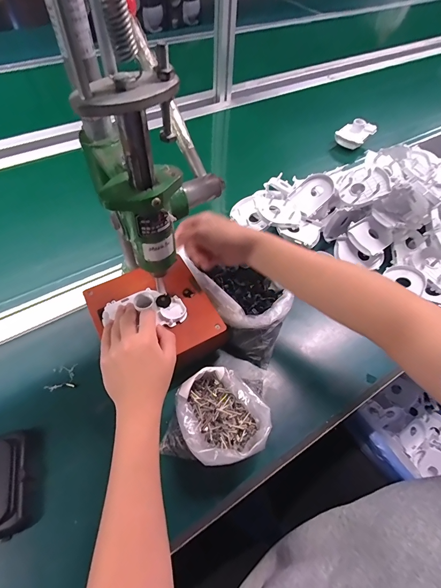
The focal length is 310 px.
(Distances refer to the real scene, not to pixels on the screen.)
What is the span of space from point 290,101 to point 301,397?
1115 millimetres

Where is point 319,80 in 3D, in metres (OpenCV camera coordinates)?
(0.314, -0.675, 0.986)

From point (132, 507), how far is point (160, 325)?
19.3 centimetres

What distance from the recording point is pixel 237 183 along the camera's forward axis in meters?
1.461

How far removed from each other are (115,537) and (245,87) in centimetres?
110.6

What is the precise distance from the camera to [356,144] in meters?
0.754

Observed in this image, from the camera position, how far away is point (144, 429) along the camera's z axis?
0.336 m

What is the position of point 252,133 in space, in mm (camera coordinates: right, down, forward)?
(131, -662, 1286)

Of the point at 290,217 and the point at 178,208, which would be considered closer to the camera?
the point at 178,208

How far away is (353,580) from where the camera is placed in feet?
0.889

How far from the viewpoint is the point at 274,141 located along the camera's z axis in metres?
1.303

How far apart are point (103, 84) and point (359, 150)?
2.501ft

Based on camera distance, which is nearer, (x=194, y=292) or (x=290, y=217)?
(x=194, y=292)

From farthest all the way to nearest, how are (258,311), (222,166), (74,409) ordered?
(222,166)
(258,311)
(74,409)

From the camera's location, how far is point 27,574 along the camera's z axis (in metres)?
0.325

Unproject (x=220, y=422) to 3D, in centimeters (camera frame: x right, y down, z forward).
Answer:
(0.0, 15.3, 37.3)

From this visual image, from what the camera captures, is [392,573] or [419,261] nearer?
[392,573]

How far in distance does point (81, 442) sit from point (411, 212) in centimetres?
62.1

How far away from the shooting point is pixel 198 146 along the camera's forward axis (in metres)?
0.970

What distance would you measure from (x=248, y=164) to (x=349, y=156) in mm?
654

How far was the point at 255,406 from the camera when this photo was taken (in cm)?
37.6

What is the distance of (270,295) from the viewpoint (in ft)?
1.671

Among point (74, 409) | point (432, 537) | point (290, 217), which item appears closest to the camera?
point (432, 537)
